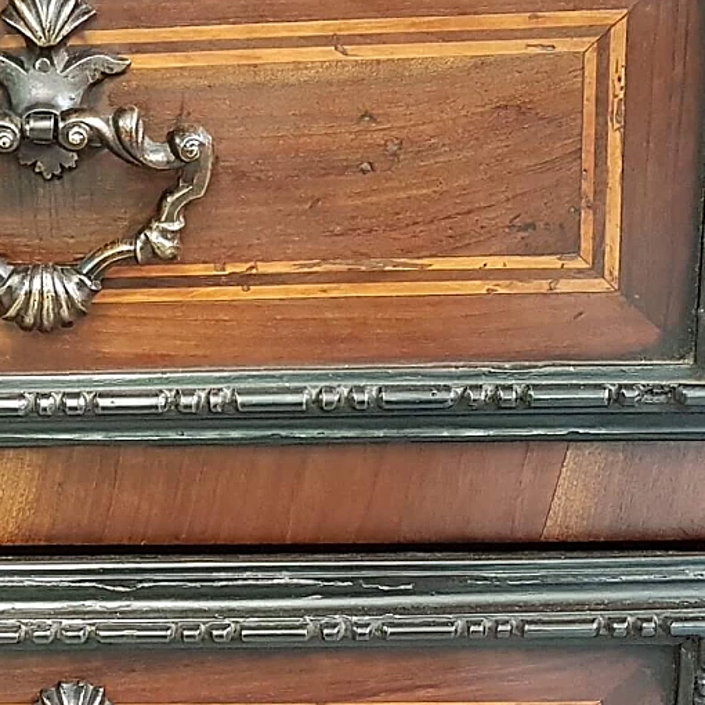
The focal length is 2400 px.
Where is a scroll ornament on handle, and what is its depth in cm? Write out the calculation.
Pixel: (50, 152)
Edges: (0, 315), (86, 0)
Apparent size = √((86 − 0)² + (315 − 0)²) = 327 px
Real size ≈ 11.8 cm
Depth = focal length × real size / apparent size = 2400 × 11.8 / 327 = 86.6 cm
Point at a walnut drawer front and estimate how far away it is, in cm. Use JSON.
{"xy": [170, 119], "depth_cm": 87.5}
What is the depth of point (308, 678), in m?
0.929
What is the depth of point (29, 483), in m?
0.921
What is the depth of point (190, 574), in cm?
92.5
